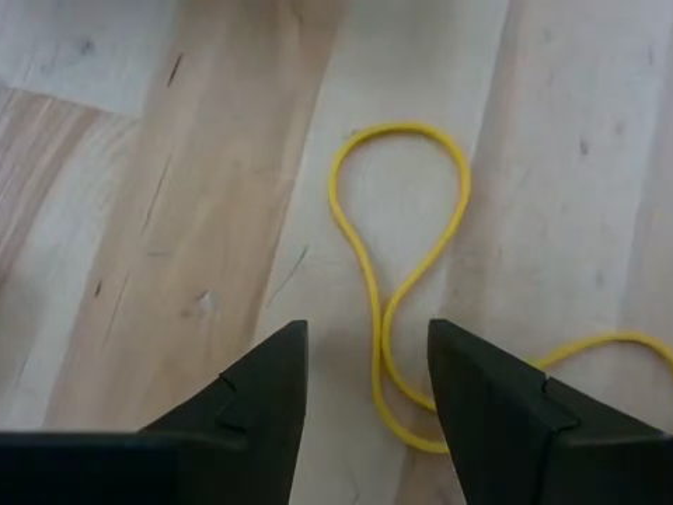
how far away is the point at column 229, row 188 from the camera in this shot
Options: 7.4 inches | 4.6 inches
4.6 inches
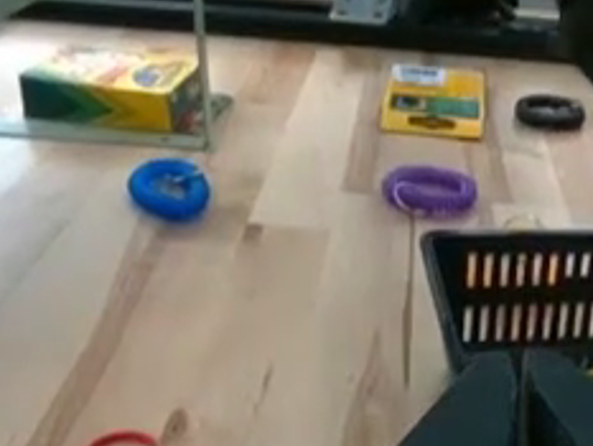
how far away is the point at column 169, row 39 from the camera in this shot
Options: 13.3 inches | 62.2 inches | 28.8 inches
28.8 inches
